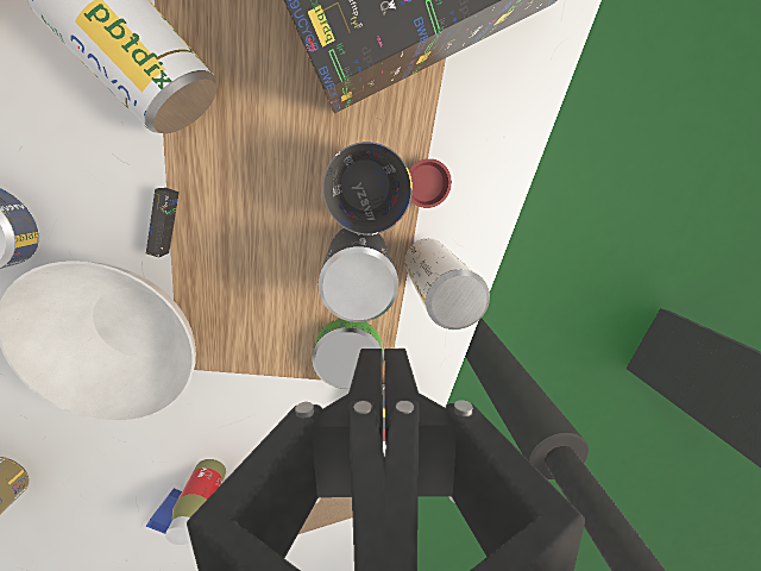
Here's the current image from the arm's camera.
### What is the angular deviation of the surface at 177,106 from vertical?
0 deg

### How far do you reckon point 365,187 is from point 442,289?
6.1 in

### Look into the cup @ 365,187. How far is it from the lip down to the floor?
3.4 in

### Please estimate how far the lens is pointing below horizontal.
70 deg

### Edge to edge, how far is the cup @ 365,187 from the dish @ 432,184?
0.5 in

